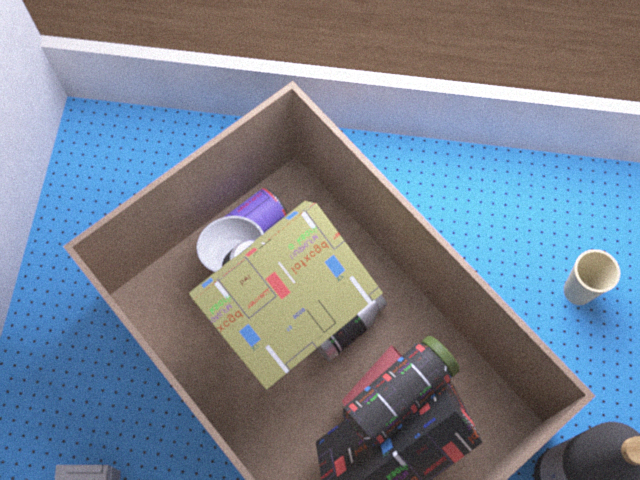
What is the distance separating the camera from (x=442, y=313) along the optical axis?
51.50 inches

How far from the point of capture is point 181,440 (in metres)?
1.242

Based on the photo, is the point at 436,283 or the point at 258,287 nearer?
the point at 258,287

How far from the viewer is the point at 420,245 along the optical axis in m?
1.192

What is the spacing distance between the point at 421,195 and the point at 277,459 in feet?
1.600

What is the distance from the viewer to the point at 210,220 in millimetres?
1368

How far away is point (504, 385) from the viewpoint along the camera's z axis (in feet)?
4.168

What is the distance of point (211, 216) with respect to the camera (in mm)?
1360

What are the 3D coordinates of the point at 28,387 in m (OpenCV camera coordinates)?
(-0.445, 0.225, 1.271)

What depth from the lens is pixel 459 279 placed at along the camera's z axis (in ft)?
3.777

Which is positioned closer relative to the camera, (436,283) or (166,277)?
(436,283)

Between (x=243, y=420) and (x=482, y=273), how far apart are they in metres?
0.444

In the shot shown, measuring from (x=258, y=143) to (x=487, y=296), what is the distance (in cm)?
42.1

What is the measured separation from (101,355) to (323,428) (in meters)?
0.361

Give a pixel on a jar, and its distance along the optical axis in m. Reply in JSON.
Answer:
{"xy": [401, 391], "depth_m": 1.050}

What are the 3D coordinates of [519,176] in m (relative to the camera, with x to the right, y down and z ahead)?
(0.336, -0.107, 1.402)

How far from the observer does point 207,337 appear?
1.297m
